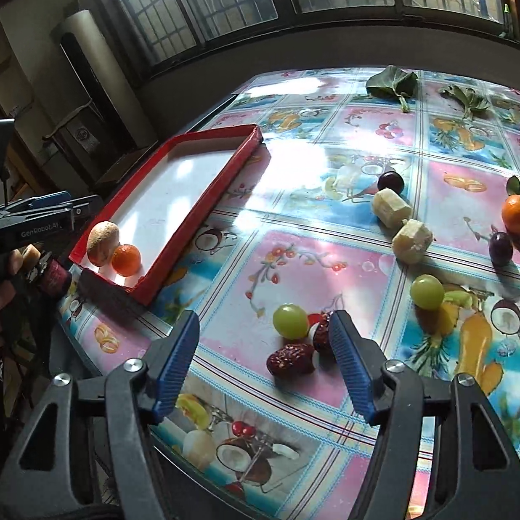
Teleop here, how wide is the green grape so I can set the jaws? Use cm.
Roughly 2.4 centimeters
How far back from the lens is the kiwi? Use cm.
Roughly 28.9 centimeters
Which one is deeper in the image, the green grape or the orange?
The orange
